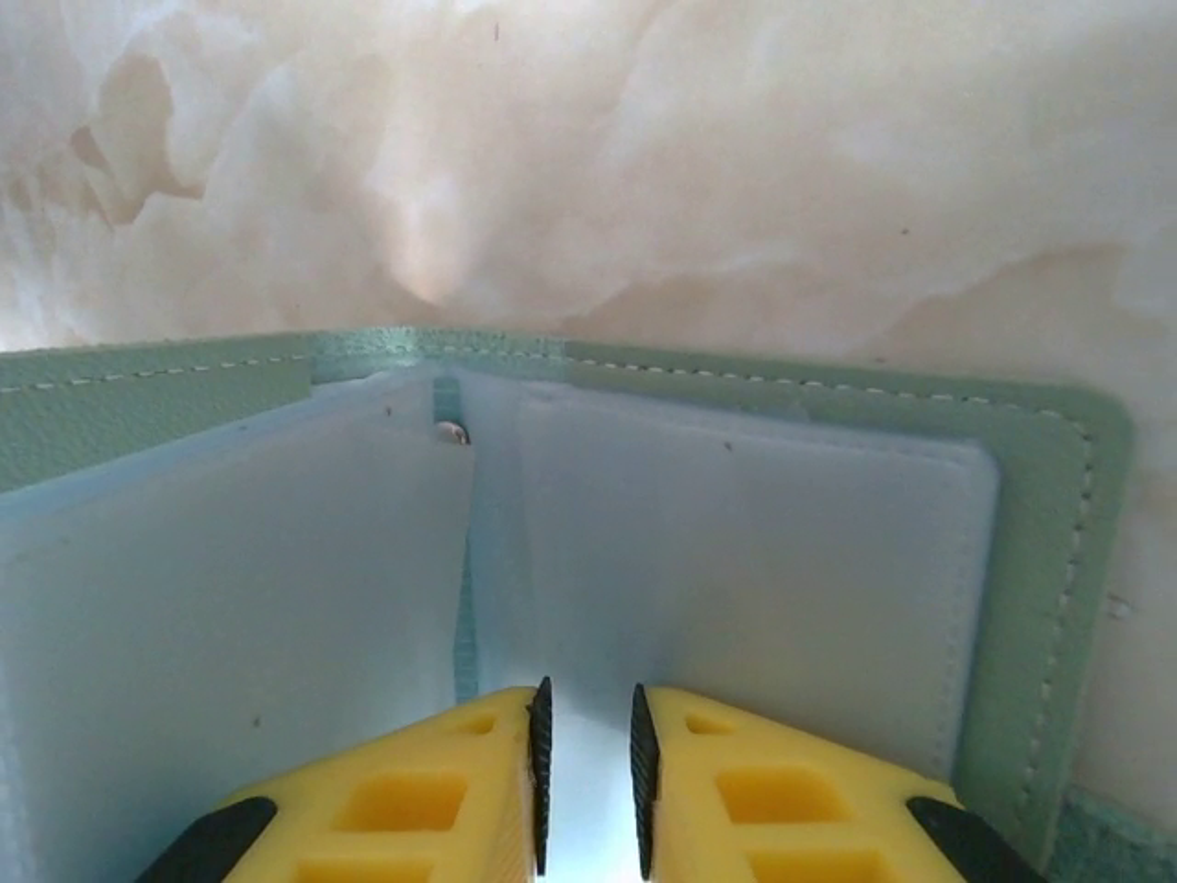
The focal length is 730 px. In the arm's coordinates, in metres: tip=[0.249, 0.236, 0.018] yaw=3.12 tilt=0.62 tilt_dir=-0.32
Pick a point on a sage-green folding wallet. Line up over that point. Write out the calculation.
Sage-green folding wallet: at (401, 541)
Spot straight below the gripper: (609, 707)
Error right in the picture ≈ -0.021 m
Error up in the picture ≈ 0.025 m
Picture right, in the arm's axes = (cos(yaw), sin(yaw)) = (cos(3.12), sin(3.12)) = (-1.000, 0.022)
Picture up, in the arm's axes = (-sin(yaw), cos(yaw)) = (-0.022, -1.000)
Move = error right · picture right + error up · picture up = -0.021 · (-1.000, 0.022) + 0.025 · (-0.022, -1.000) = (0.020, -0.025) m
Target = tip + move = (0.249, 0.236) + (0.020, -0.025) = (0.269, 0.211) m
Distance to move = √(0.020² + (-0.025)²) = 0.032 m
Lined up before the move (within 0.02 m)? 0.032 ≥ 0.02, so no
